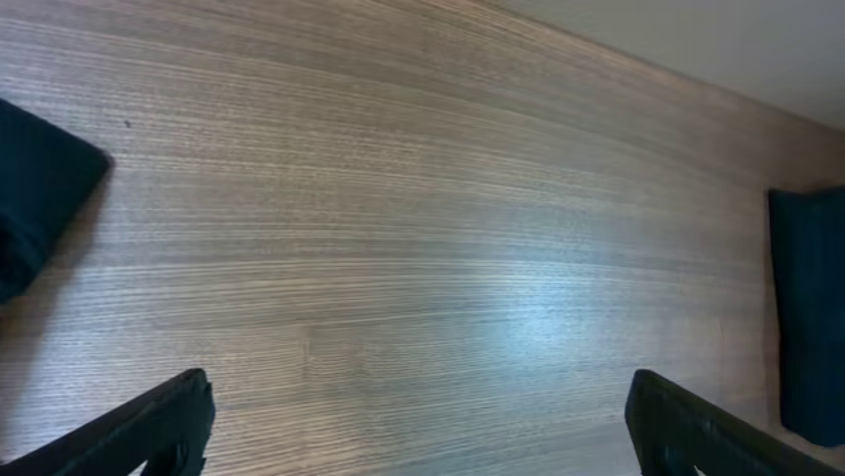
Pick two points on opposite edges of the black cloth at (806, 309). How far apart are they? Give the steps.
True size ≈ 30.3 cm
Opposite edges: (806, 195), (806, 438)
Apparent size = 438 − 195 = 243 px
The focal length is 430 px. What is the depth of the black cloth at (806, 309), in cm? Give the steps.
Distance = focal length × true size / apparent size = 430 × 30.3 / 243 = 53.6 cm
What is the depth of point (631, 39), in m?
0.441
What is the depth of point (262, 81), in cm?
29.6
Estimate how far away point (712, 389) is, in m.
0.481
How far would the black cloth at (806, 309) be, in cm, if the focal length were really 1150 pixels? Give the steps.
Distance = focal length × true size / apparent size = 1150 × 30.3 / 243 = 143.4 cm
